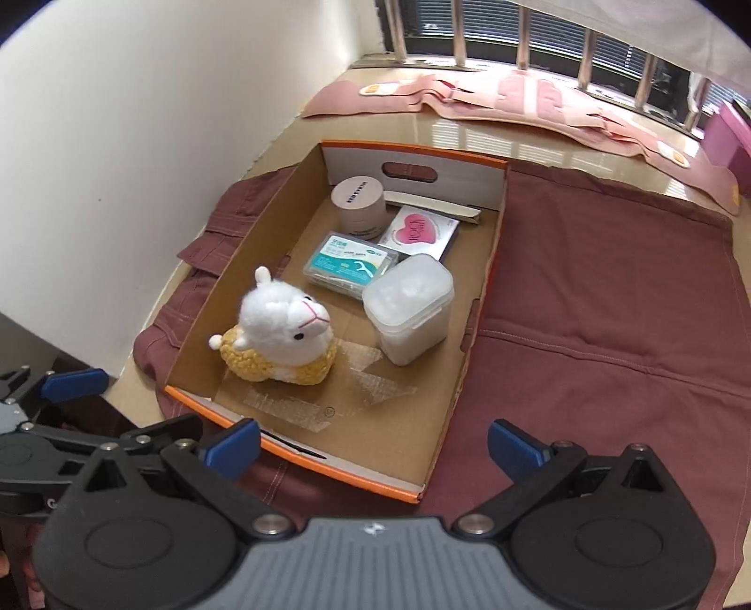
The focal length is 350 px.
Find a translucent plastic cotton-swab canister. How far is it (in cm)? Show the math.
Location: (410, 308)
Opposite edges: (376, 331), (453, 280)
Size in the image = √((453 − 376)² + (331 − 280)²) = 92 px
Real size ≈ 6.6 cm
Depth = focal length × real size / size in the image = 350 × 6.6 / 92 = 25.1 cm
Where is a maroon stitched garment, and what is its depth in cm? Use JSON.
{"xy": [610, 329], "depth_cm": 28.9}
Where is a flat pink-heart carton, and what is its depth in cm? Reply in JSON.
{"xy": [420, 232], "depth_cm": 34.7}
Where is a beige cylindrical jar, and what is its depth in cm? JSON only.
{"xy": [359, 207], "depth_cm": 33.3}
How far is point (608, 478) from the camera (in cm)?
6.3
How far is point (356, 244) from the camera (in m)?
0.341
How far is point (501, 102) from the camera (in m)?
0.469
